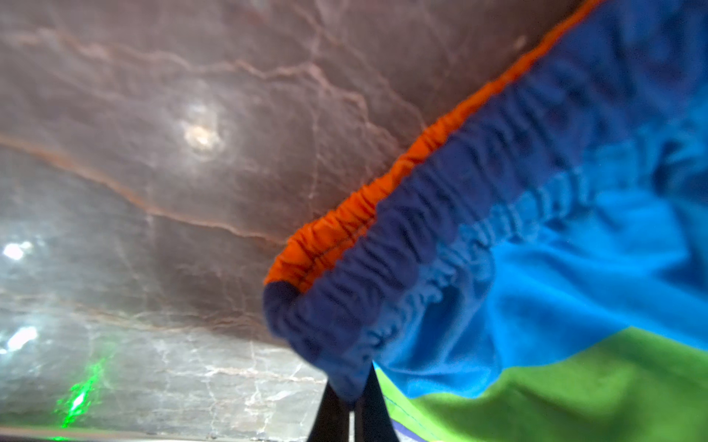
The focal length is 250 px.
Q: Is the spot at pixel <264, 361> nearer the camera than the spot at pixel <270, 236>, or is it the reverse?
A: the spot at pixel <270, 236>
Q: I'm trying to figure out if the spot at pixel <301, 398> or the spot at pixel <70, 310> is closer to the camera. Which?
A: the spot at pixel <70, 310>
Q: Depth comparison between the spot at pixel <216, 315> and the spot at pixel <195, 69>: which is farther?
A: the spot at pixel <216, 315>
